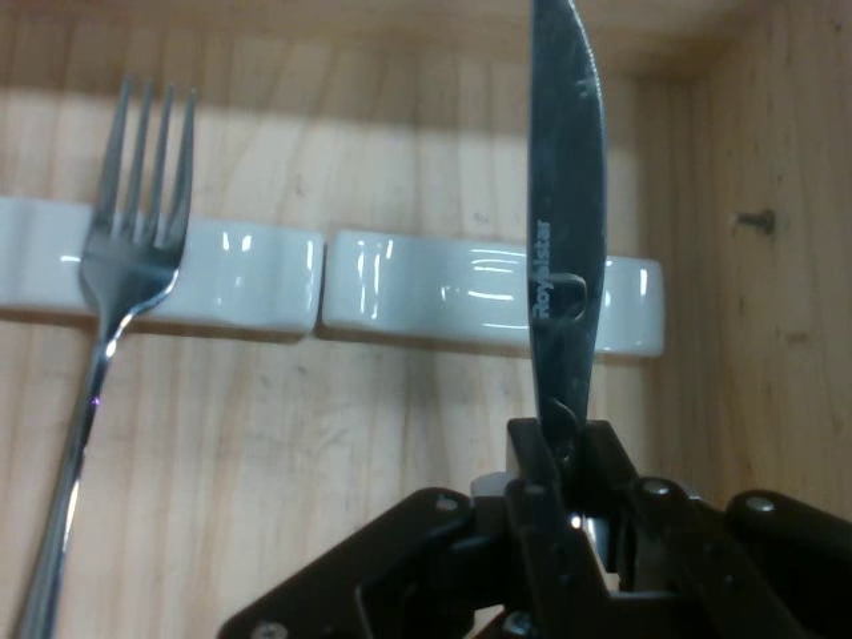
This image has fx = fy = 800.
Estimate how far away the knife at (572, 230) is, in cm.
16.8
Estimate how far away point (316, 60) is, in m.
0.283
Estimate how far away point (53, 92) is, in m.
0.266
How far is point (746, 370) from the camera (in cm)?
25.8
